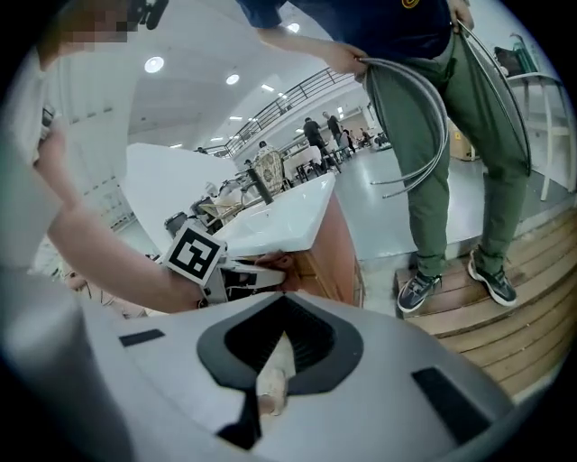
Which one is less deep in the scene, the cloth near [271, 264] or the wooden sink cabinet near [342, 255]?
the cloth

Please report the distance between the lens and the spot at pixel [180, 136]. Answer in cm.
383.8 centimeters

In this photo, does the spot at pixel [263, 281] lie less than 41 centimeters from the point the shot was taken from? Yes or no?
yes

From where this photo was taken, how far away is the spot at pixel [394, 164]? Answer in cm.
174.3 centimeters

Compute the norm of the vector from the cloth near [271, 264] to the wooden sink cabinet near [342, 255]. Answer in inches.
9.6 inches

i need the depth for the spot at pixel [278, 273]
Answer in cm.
23.5 centimeters

